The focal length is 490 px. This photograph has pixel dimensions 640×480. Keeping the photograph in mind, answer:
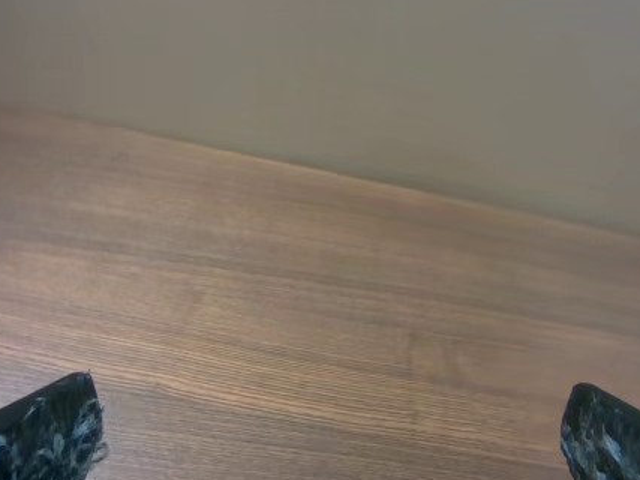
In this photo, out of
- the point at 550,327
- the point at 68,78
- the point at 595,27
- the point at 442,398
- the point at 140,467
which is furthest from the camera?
the point at 68,78

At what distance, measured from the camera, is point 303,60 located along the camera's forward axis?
571 mm

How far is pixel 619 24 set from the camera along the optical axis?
521 mm

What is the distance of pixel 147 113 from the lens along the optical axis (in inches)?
24.28

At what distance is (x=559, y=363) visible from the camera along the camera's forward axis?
386 millimetres

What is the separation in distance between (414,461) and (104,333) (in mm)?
214

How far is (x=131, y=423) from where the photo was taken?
27.5cm

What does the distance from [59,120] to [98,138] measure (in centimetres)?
6.7

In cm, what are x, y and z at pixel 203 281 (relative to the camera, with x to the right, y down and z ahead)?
(-9.3, 3.3, 39.2)

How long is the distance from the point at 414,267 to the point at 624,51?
0.36 m

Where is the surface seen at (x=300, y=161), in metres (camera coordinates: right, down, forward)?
(-0.025, -0.103, 0.634)

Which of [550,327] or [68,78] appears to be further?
[68,78]

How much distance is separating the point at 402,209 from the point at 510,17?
0.807ft

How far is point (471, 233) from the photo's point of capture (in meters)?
0.55

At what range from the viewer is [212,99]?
603mm

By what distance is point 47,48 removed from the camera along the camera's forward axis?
587 millimetres

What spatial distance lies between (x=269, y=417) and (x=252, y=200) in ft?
0.90

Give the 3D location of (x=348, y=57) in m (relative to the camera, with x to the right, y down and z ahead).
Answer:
(0.034, -0.214, 0.566)

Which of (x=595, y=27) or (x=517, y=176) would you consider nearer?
(x=595, y=27)

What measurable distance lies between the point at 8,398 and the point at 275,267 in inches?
8.32

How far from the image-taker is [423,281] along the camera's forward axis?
1.484ft

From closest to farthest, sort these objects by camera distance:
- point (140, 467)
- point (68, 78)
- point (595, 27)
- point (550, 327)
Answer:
point (140, 467) < point (550, 327) < point (595, 27) < point (68, 78)

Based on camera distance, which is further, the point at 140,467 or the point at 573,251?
the point at 573,251
